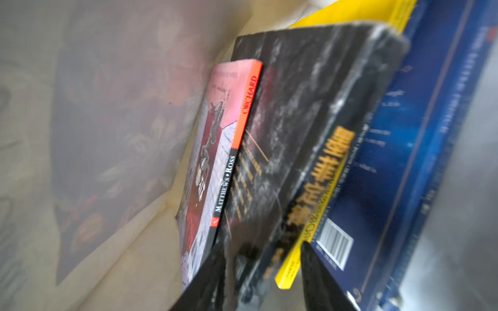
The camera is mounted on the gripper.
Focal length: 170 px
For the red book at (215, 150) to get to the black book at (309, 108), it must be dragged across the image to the right.
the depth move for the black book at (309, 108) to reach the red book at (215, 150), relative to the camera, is farther
